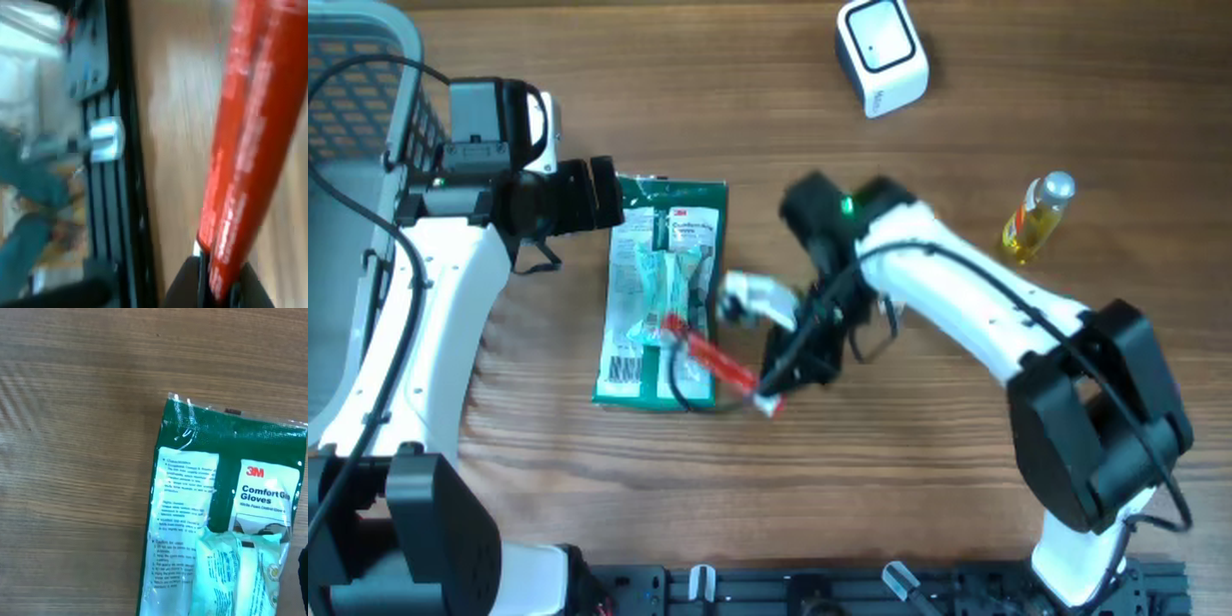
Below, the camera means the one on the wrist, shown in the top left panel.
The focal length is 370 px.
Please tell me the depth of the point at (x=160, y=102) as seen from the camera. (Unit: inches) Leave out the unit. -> 11.0
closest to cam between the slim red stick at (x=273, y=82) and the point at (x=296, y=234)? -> slim red stick at (x=273, y=82)
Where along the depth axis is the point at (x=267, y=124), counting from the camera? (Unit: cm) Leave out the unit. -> 6.0
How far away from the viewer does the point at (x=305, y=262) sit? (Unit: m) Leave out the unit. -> 0.187
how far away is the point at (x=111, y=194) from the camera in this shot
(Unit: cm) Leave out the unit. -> 29.7
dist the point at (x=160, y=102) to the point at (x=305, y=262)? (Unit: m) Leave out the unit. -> 0.152
